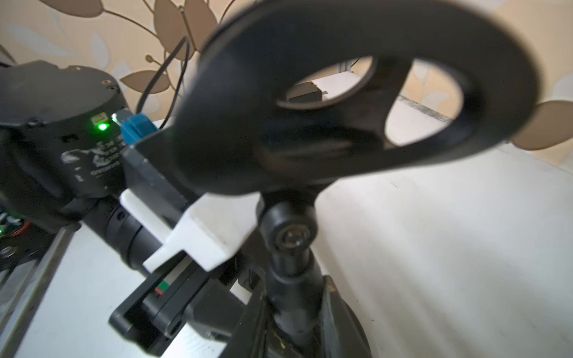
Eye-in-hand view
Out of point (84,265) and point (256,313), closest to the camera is point (256,313).
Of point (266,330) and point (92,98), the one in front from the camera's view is point (266,330).
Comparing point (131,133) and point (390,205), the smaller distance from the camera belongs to point (131,133).
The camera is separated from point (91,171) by 120 mm.
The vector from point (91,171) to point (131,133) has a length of 68 mm.
